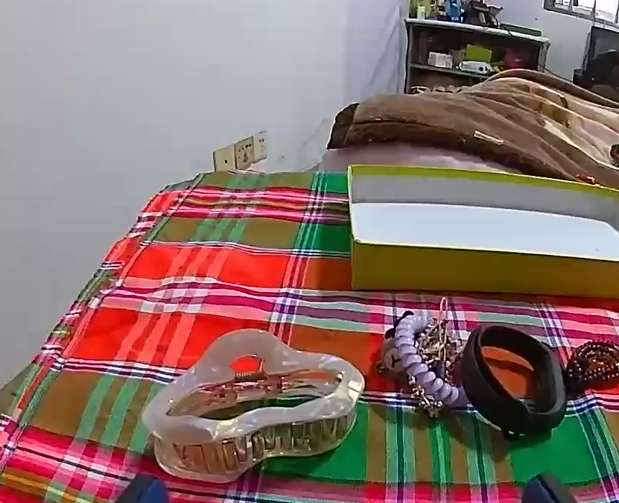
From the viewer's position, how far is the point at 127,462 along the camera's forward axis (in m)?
0.18

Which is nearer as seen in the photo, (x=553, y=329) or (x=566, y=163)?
(x=553, y=329)

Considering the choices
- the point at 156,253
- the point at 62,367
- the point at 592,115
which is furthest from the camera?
the point at 592,115

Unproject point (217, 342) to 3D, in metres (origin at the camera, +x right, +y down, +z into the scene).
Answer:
(-0.039, 0.037, 0.188)

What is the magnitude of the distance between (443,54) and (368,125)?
6.475 feet

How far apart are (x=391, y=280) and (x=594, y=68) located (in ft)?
7.98

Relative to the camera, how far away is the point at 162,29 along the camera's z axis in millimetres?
965

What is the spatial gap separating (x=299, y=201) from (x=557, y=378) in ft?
0.89

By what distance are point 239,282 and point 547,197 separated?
29.8 centimetres

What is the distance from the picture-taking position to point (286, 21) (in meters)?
1.36

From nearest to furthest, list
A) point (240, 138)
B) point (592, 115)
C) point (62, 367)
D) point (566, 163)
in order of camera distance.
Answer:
point (62, 367), point (566, 163), point (592, 115), point (240, 138)

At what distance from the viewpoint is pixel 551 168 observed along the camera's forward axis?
0.55 m

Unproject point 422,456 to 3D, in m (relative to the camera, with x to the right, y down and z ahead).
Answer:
(0.049, 0.087, 0.178)

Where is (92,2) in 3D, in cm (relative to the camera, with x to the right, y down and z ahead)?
(-44.5, -53.9, 77.6)

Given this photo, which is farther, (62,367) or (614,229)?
(614,229)

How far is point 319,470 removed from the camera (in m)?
0.17

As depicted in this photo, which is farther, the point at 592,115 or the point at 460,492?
the point at 592,115

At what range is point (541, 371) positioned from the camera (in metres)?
0.21

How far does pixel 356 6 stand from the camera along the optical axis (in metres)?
1.71

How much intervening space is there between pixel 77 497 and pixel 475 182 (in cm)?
38.7

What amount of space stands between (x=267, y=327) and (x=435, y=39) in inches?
96.84

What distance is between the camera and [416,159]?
58.2 cm

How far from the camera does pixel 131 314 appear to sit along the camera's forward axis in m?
0.27
